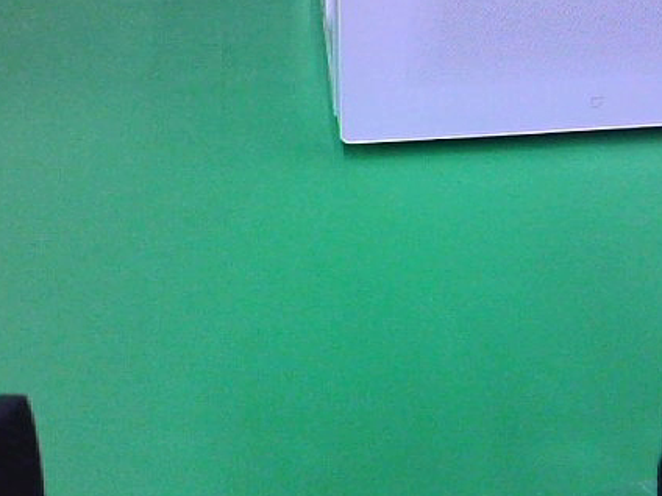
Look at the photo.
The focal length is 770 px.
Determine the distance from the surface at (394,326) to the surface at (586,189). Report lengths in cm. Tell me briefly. The distance from the surface at (394,326) to the surface at (586,189) is 17.6 centimeters.
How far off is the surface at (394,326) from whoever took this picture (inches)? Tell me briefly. Measured from the camera, the surface at (394,326) is 17.8 inches away.
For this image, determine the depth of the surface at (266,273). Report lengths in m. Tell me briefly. In camera coordinates, the surface at (266,273) has a depth of 0.482 meters.
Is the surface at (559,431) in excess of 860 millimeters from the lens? Nope
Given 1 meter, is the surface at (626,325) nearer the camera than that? Yep
